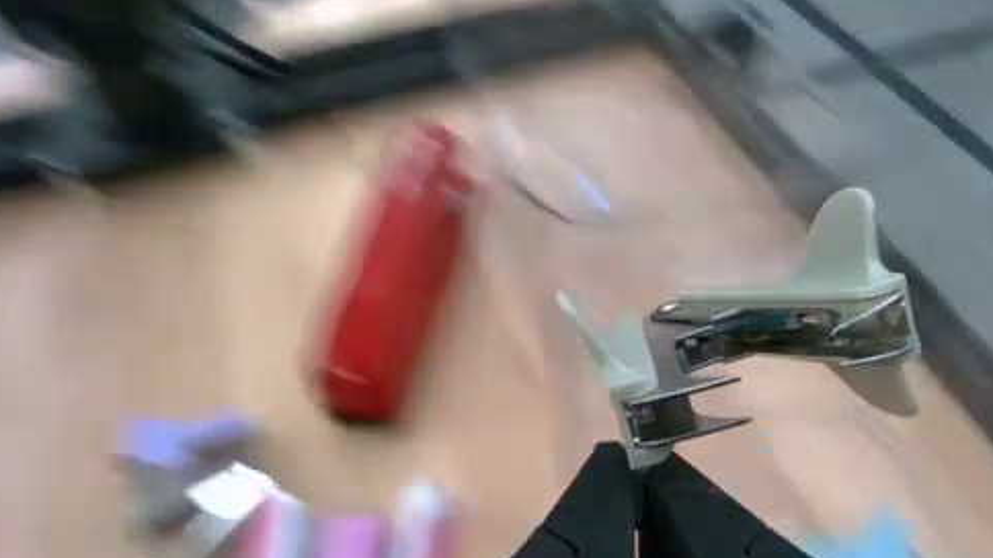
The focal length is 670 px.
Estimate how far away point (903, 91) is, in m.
1.81
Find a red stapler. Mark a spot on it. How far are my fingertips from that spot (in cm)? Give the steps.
Where the fingertips would meet: pixel (638, 473), depth: about 10.9 cm
Red stapler: pixel (401, 261), depth: about 31.9 cm
Ahead = object depth - fingertip depth = 31.9 - 10.9 = 21.0 cm
Right of the fingertips: about -9.3 cm
Down from the fingertips: about -6.6 cm
Total distance = sqrt(ahead^2 + right^2 + down^2) = sqrt(21.0^2 + (-9.3)^2 + (-6.6)^2) = 23.9 cm
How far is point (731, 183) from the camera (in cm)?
41.6
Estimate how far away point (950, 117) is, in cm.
174.3
